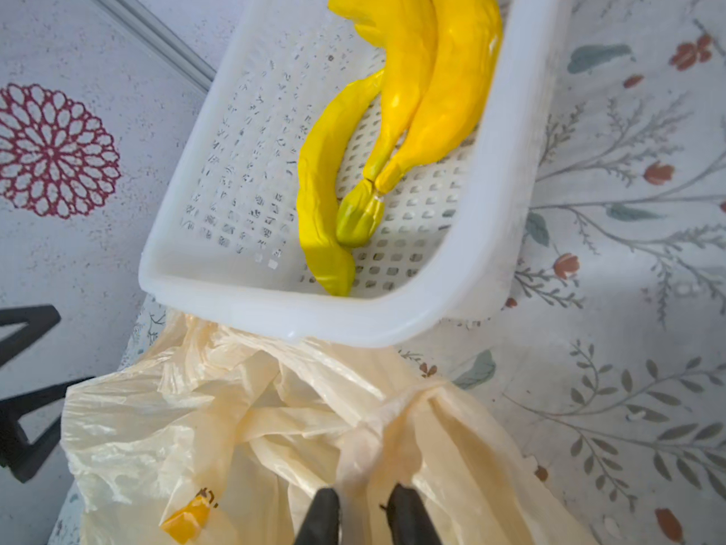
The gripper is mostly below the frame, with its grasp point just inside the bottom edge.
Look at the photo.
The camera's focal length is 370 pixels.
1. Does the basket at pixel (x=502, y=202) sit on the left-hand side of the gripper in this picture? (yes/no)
No.
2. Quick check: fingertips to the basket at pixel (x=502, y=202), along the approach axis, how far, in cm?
3.5cm.
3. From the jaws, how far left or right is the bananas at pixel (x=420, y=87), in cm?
3.1cm to the right.
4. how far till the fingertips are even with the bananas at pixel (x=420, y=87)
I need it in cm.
19.9cm.
